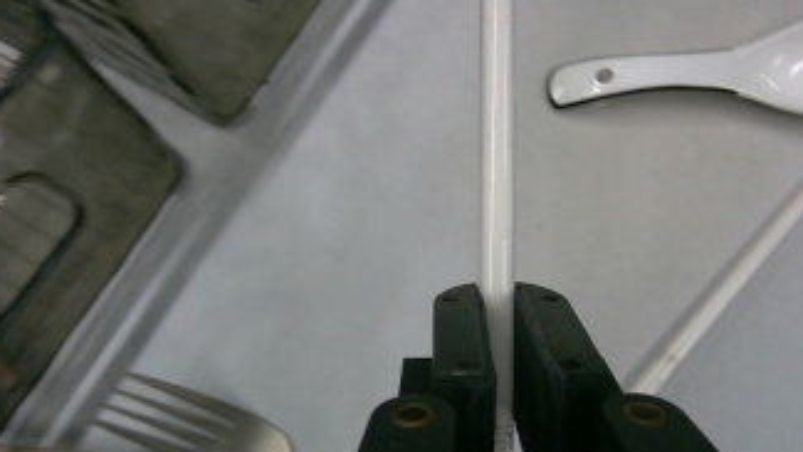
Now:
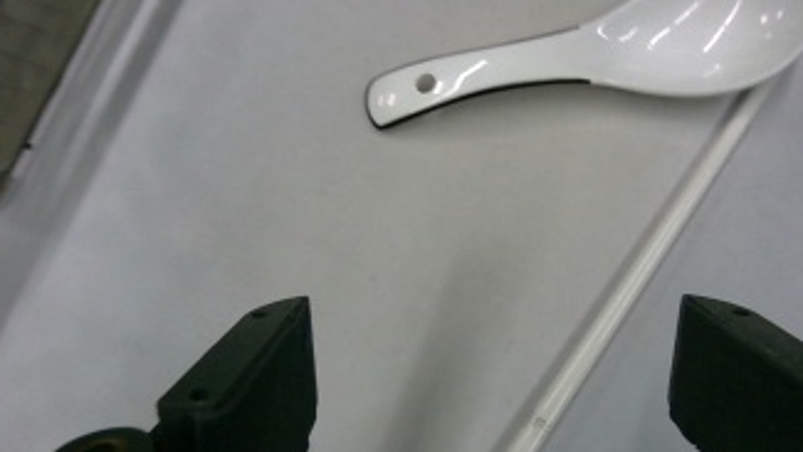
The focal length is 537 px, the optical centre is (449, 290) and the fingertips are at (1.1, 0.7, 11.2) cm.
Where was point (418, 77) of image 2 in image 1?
[600, 69]
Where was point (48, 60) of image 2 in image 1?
[292, 18]
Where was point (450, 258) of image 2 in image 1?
[604, 219]
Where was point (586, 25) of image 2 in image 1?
[739, 48]
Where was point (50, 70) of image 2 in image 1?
[292, 25]
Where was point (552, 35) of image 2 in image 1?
[710, 52]
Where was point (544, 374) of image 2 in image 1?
[673, 324]
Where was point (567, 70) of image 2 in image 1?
[719, 81]
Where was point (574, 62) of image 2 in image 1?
[726, 76]
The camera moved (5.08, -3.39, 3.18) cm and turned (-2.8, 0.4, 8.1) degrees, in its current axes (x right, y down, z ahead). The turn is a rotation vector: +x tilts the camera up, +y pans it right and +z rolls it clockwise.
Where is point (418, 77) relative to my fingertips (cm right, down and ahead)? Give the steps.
In image 1: (600, 69)
Lens distortion: small
With the camera's turn undone = (600, 69) rotated by (2.8, -0.4, -8.1) degrees = (564, 19)
Shift in x = 564 - 418 = 146 px
Pixels from centre = 564 - 449 = 115 px
Depth = (focal length × move right - pixels from centre × move ahead) / shift = (537 × 5.08 - 115 × 3.18) / 146 = (2727.96 - 365.7) / 146 = 2362.26 / 146 = 16.2 cm
Right of the camera = (x - centre x) × depth / focal length = (418 - 449) × 16.2 / 537 = -0.9 cm
Down from the camera = (y - centre y) × depth / focal length = (77 - 290) × 16.2 / 537 = -6.4 cm
Offset = (right, down, depth) - fingertips = (-0.9, -6.4, 16.2) - (1.1, 0.7, 11.2) = (-2.0, -7.1, 5.0) cm
Between the fingers? no
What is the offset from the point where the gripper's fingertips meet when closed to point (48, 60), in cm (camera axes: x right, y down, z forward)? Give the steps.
In image 1: (292, 18)
Lens distortion: small
With the camera's turn undone = (292, 18) rotated by (2.8, -0.4, -8.1) degrees = (244, 10)
Shift in x = 244 - 48 = 196 px
Pixels from centre = 244 - 449 = -205 px
Depth = (focal length × move right - pixels from centre × move ahead) / shift = (537 × 5.08 - (-205) × 3.18) / 196 = (2727.96 - (-651.9)) / 196 = 3379.86 / 196 = 17.2 cm
Right of the camera ≈ -13.0 cm
Down from the camera ≈ -7.5 cm
Offset = (right, down, depth) - fingertips = (-13.0, -7.5, 17.2) - (1.1, 0.7, 11.2) = (-14.1, -8.2, 6.0) cm
Between the fingers? no
